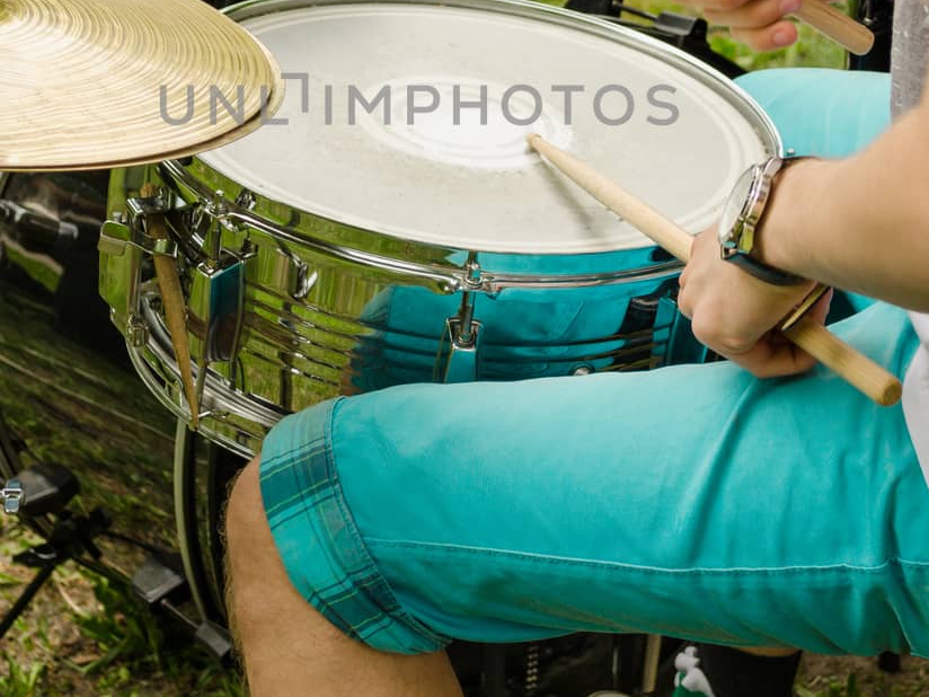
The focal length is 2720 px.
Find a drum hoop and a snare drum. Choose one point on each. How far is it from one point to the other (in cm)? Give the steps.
Drum hoop: at (428, 252), depth: about 143.1 cm
Snare drum: at (421, 204), depth: about 150.0 cm
Gap in the image plane: about 2.2 cm
Depth gap = 150.0 - 143.1 = 6.9 cm
Total distance = sqrt(gap in the image plane^2 + depth gap^2) = sqrt(2.2^2 + 6.9^2) = 7.2 cm
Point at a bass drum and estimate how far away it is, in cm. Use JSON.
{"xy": [72, 394], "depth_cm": 173.5}
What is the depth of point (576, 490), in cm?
132.2
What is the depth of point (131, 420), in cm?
169.8
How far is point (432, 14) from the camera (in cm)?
170.7
